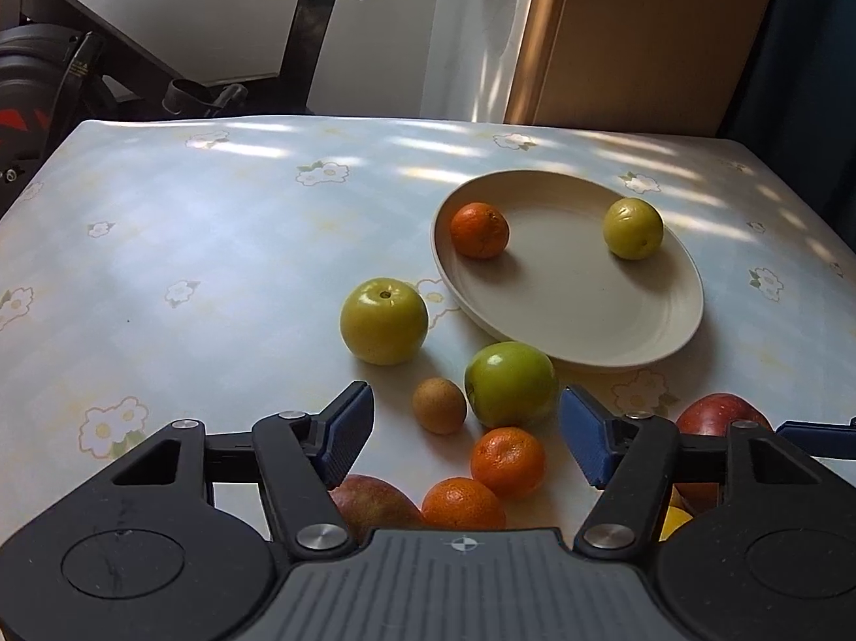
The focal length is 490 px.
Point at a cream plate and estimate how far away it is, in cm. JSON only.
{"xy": [559, 293], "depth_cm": 32.7}
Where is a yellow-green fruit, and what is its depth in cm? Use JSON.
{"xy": [632, 226], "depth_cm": 34.1}
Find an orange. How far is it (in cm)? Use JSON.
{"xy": [508, 461], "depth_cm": 20.7}
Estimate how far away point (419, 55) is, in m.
1.05
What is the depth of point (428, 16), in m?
0.99
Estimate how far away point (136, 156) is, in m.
0.38
